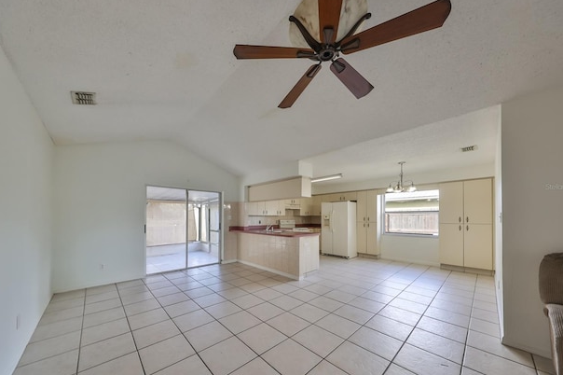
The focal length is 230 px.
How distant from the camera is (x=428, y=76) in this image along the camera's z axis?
7.41 feet

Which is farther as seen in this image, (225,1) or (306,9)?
(225,1)

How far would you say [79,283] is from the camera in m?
4.07

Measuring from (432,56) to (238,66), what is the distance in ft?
6.14

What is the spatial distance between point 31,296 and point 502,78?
5321 millimetres

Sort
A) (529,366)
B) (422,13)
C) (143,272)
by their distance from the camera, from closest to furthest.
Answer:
(422,13), (529,366), (143,272)

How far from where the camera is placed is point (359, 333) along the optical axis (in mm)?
2584

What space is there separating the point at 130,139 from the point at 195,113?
1809mm

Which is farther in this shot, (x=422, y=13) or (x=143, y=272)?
(x=143, y=272)

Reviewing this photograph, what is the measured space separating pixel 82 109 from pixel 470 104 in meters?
4.51

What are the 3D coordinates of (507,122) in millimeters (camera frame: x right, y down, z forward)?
(2297, -660, 2348)

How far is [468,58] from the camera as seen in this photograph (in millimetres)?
2008

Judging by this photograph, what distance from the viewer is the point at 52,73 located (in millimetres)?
2000

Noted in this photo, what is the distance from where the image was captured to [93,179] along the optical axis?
4307mm

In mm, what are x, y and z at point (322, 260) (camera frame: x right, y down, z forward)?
(1160, 2050, 6472)

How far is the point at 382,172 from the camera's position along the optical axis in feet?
18.7

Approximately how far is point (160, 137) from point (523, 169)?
5.66 meters

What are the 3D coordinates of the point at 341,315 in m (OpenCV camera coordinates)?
(0.79, 1.68, 3.03)

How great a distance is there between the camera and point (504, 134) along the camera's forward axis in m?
2.36

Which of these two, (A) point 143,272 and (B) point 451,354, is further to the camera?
(A) point 143,272

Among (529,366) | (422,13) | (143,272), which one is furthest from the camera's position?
(143,272)

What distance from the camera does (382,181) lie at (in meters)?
6.35

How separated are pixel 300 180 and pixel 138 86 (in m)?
3.17
